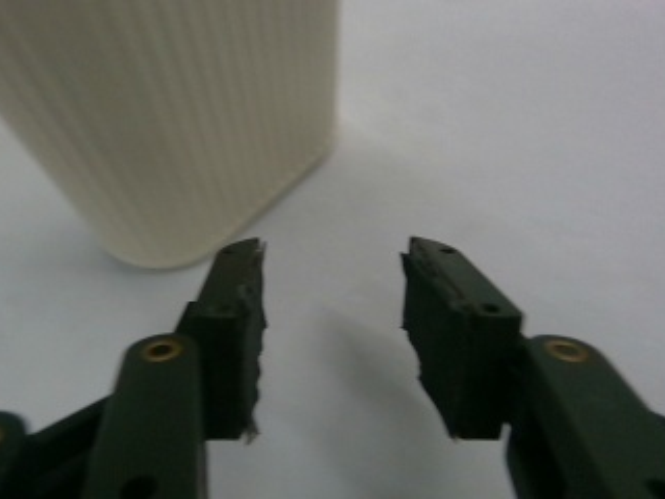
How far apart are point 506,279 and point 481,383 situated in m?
0.076

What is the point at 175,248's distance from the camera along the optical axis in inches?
5.37

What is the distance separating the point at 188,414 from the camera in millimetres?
55

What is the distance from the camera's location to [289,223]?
15.4 centimetres

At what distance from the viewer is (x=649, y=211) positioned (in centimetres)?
15.7

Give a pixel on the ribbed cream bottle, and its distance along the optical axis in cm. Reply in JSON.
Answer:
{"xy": [156, 115], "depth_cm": 10.0}

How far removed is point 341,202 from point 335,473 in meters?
0.085

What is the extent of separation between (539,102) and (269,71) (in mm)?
117

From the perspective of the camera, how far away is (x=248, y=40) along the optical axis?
107 mm

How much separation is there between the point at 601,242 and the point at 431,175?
58 mm

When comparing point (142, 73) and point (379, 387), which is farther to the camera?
point (379, 387)

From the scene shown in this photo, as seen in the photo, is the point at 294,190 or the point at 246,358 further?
the point at 294,190

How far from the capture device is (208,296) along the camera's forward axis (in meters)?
0.076

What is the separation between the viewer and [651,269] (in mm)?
146

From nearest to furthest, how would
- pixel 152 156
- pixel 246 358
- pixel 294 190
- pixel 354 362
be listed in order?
1. pixel 246 358
2. pixel 152 156
3. pixel 354 362
4. pixel 294 190

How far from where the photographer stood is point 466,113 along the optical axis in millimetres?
180

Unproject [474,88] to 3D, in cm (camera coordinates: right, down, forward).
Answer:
(5.7, -6.5, 18.7)

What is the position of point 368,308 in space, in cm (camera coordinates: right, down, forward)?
(1.1, 1.8, 13.9)
